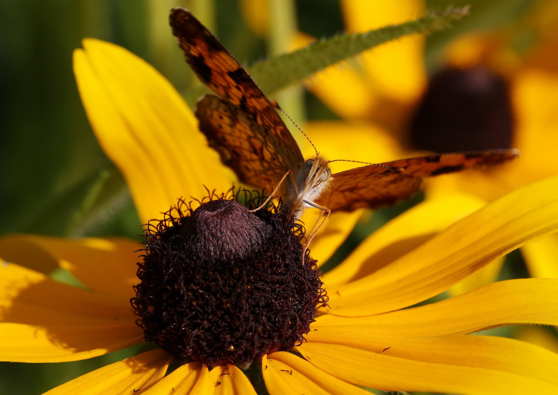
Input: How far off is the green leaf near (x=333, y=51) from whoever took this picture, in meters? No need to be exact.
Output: 0.10 m
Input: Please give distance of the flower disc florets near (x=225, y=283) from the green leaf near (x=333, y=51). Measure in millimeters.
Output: 26 mm
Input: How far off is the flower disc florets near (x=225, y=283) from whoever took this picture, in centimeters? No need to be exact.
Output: 9 cm
